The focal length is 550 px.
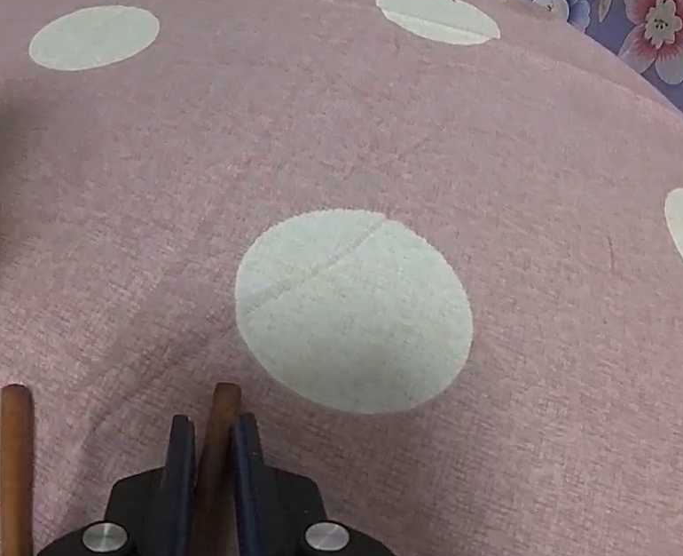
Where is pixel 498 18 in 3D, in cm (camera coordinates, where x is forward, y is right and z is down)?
(29.1, 10.1, -15.1)

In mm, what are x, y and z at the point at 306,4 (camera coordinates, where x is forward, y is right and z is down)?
(269, -12, -147)

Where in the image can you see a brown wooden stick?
[223,409]

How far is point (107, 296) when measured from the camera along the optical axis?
147 millimetres

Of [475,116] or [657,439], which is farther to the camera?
[475,116]

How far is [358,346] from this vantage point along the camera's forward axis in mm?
148

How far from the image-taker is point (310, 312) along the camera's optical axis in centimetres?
15.3

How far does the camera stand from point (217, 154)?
0.19 m

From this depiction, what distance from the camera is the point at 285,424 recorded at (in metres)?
0.13

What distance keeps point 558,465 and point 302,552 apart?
0.09 m

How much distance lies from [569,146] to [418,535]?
173 millimetres

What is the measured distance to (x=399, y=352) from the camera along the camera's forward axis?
14.9cm

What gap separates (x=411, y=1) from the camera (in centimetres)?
28.8

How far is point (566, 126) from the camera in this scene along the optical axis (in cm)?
22.9

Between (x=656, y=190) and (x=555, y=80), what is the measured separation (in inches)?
3.10

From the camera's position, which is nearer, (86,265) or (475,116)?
(86,265)

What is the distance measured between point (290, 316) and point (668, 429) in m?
0.12

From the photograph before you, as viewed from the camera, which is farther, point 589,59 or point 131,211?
point 589,59
